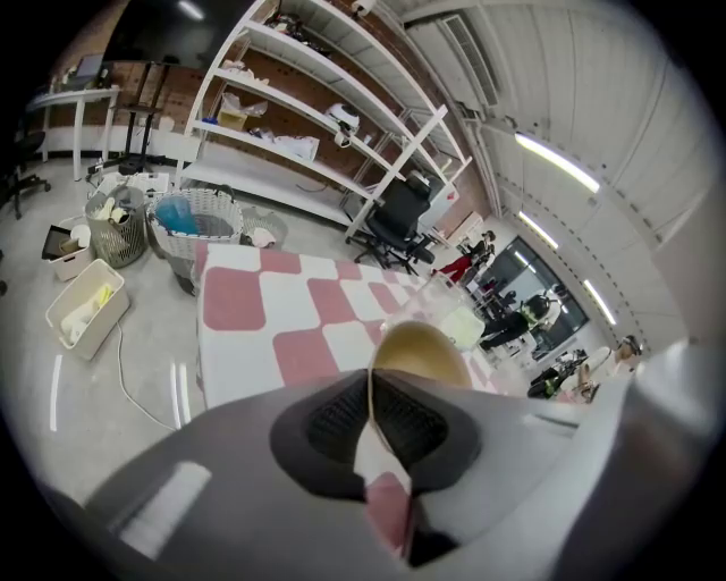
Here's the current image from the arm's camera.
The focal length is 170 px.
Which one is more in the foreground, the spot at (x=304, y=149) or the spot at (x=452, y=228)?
spot at (x=304, y=149)
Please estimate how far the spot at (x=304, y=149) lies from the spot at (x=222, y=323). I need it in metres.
1.75
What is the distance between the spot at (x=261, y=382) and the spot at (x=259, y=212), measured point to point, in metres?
1.12
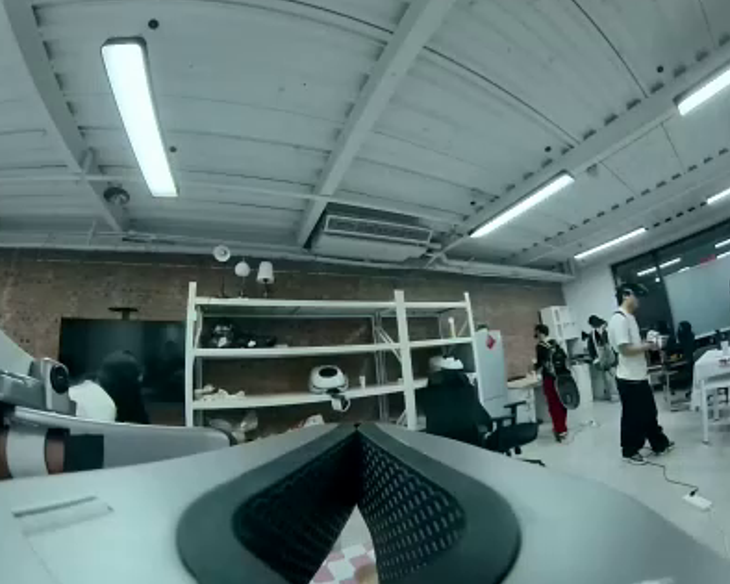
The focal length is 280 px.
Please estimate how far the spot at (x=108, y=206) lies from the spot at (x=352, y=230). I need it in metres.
2.39
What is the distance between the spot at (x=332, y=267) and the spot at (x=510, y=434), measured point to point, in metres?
2.58
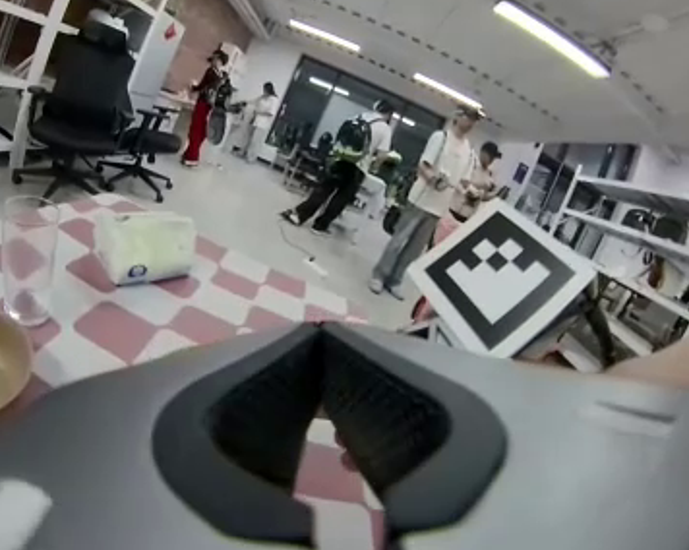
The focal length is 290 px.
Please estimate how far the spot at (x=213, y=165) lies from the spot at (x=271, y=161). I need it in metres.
1.70
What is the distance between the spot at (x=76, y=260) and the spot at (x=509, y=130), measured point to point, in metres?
6.29
